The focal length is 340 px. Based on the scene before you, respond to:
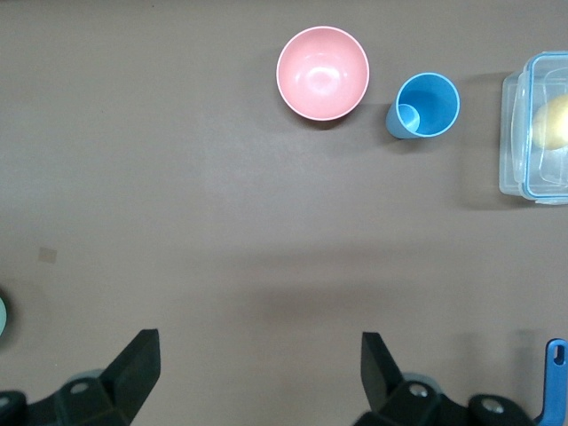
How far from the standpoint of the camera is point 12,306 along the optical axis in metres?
0.588

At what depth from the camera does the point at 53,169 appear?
1.877 ft

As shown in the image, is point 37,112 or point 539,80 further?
point 37,112

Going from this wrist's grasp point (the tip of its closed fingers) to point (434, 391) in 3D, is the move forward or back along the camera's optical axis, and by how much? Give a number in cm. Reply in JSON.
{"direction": "back", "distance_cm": 6.0}

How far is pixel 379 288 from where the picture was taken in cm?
57.0

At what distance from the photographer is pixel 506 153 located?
1.762 ft

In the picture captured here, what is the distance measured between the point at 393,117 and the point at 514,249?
12.14 inches

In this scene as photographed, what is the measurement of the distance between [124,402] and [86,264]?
54.4cm

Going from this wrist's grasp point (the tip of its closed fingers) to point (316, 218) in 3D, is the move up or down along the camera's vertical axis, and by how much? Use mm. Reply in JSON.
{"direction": "up", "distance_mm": 53}

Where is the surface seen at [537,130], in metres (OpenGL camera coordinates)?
(0.377, 0.126, -0.511)

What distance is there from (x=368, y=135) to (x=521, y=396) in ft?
1.671

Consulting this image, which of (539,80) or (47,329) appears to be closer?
(539,80)

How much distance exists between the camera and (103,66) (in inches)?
22.04

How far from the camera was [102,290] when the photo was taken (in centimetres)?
58.3

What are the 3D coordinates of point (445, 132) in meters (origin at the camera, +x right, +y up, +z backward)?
(0.259, 0.133, -0.554)

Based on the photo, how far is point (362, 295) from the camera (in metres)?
0.572

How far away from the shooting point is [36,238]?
1.903 feet

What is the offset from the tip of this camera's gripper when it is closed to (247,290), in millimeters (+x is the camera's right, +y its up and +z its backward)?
(-55, -68, -412)

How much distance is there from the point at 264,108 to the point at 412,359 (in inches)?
19.14

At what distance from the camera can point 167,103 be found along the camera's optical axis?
561mm

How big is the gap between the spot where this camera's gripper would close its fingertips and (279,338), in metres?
0.442

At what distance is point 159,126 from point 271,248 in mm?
273

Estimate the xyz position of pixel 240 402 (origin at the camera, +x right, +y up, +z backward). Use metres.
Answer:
(-0.078, -0.324, -0.588)

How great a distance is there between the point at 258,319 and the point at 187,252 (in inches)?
6.44
